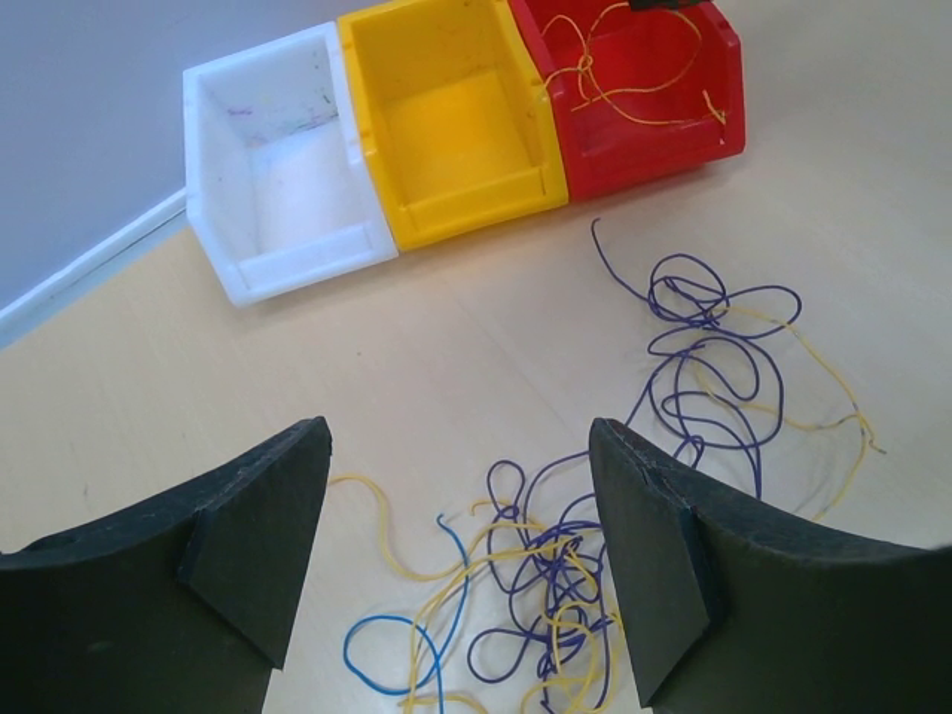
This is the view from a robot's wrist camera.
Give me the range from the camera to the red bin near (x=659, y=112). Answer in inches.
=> 17.1 in
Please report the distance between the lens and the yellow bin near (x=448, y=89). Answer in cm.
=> 48.1 cm
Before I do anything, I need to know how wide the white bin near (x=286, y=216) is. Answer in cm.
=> 12.3 cm
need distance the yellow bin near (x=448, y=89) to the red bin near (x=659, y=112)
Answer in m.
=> 0.172 m
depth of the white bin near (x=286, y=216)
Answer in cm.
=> 46.1 cm
